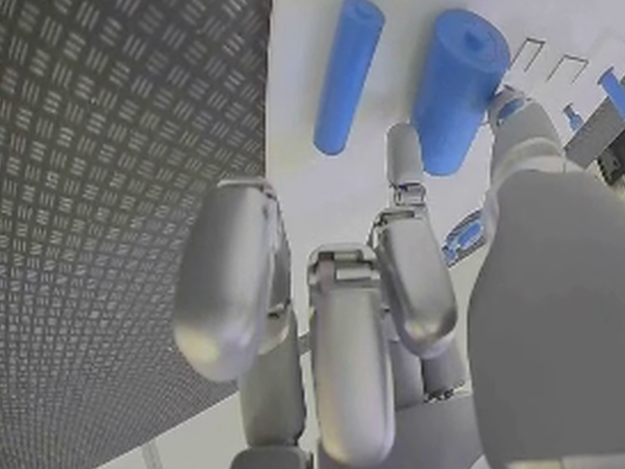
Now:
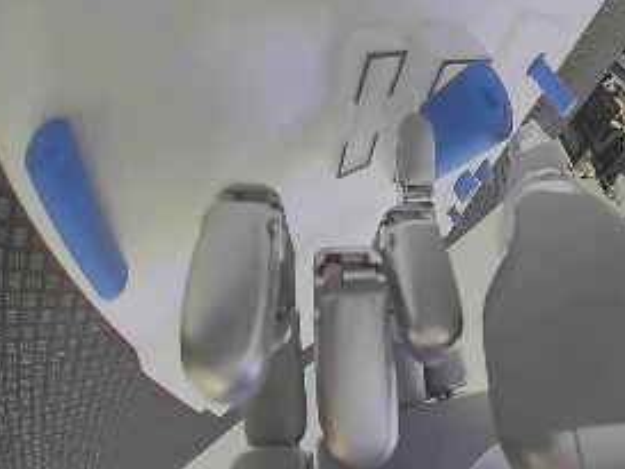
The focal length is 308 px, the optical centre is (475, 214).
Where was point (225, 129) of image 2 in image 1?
[398, 63]
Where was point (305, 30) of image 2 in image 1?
[472, 8]
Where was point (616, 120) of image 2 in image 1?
out of view
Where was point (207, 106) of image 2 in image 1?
[394, 40]
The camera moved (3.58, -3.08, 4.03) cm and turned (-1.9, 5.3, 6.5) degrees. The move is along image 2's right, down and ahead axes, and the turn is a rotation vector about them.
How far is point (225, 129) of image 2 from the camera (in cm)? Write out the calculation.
Match in image 1: (398, 63)
Lens distortion: too large to triangulate
Depth ≈ 8.8 cm
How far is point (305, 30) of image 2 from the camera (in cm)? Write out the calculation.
Match in image 1: (472, 8)
Lens distortion: too large to triangulate
Depth ≈ 8.9 cm
